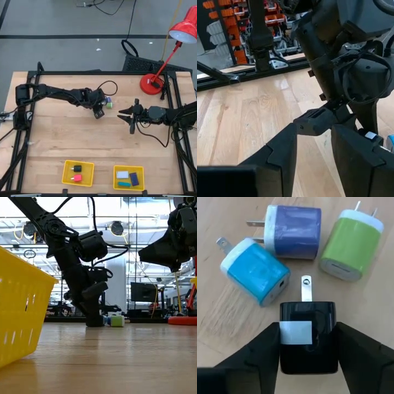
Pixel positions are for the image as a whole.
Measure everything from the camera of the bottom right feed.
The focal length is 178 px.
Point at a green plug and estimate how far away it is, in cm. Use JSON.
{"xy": [352, 246], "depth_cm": 10.1}
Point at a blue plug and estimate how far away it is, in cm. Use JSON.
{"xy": [254, 271], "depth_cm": 10.2}
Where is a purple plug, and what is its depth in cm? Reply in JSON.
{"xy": [293, 232], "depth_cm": 10.4}
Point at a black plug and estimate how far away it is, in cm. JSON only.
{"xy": [308, 336], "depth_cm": 9.4}
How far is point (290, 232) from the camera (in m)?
0.10
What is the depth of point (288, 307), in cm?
9.7
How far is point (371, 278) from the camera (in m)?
0.13
